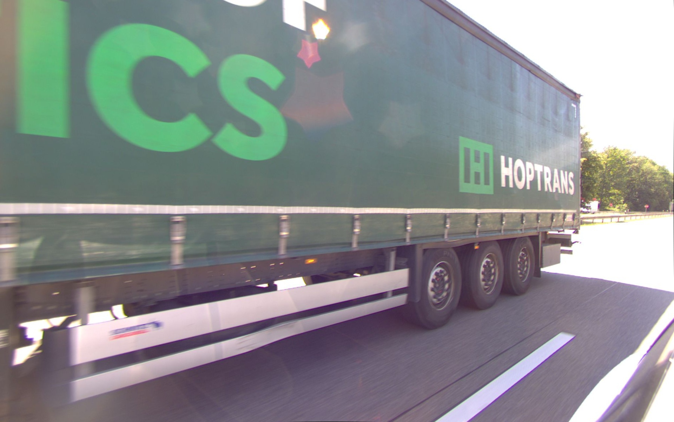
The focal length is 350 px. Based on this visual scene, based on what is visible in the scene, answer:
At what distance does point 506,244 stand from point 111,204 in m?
5.36

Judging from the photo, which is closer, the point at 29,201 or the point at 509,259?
the point at 29,201

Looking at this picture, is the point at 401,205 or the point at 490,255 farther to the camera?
the point at 490,255

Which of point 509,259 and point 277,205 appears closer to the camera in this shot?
point 277,205

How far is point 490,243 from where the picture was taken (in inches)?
202

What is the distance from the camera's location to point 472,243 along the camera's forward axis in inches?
206

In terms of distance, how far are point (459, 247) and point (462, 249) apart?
7cm

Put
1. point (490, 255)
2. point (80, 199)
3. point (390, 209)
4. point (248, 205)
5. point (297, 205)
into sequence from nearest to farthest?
point (80, 199) < point (248, 205) < point (297, 205) < point (390, 209) < point (490, 255)

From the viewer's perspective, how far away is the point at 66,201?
1773 mm

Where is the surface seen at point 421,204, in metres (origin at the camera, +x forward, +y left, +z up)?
(3.75, -0.96, 0.02)

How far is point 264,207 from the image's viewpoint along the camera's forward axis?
2.50 meters

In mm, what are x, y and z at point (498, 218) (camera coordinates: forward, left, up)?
(5111, -2438, -158)

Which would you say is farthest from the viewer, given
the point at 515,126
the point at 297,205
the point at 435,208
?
the point at 515,126

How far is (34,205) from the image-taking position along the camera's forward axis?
5.65 ft

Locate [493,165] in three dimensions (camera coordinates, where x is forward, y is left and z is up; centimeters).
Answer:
(497, -229, 56)

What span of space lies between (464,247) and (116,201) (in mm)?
5039

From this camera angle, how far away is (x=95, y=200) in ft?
6.02

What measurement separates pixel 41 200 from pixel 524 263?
6.38 m

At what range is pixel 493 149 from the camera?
16.3 ft

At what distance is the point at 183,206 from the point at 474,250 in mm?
4220

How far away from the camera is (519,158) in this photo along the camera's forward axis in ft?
18.5

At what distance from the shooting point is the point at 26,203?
169cm

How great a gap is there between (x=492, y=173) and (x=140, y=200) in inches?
179
